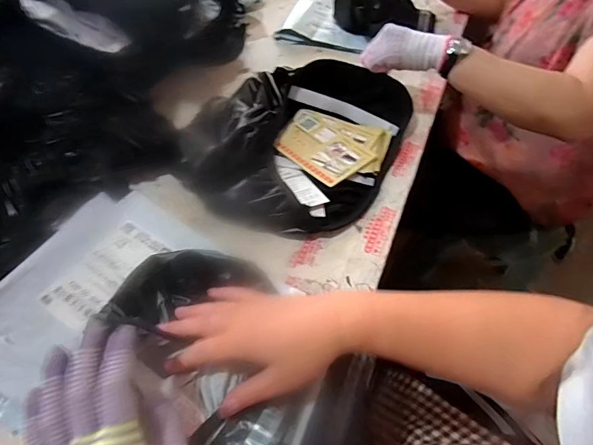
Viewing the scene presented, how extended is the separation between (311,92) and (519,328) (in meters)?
0.46

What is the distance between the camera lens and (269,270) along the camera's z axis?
17.80 inches

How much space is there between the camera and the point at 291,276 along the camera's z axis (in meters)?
0.45

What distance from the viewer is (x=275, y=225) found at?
477mm

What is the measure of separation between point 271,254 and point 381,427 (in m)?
0.34

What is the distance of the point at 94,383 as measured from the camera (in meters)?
0.27

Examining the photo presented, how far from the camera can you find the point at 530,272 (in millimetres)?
1209

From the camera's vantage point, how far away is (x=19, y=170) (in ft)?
1.44

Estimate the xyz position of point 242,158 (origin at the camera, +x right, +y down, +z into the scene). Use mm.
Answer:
(-70, -83, 491)

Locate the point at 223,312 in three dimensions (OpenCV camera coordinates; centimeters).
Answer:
(-7.0, 8.6, 36.6)

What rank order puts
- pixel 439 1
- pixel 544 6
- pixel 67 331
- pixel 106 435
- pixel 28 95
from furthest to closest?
pixel 439 1
pixel 544 6
pixel 28 95
pixel 67 331
pixel 106 435

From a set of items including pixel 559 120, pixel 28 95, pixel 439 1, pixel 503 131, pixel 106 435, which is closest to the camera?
pixel 106 435

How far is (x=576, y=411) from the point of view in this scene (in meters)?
0.28

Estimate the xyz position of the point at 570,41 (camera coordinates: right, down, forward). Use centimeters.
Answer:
(40.9, -27.0, 57.7)

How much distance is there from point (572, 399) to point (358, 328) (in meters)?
0.16

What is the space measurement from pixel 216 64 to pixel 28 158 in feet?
1.31

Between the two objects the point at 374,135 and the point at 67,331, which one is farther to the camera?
the point at 374,135

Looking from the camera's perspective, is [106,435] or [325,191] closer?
[106,435]

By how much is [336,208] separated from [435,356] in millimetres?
238

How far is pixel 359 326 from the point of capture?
0.32m

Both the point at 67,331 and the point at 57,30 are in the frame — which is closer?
the point at 67,331

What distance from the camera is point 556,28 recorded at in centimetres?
61.1

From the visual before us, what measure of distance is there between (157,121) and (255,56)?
10.87 inches
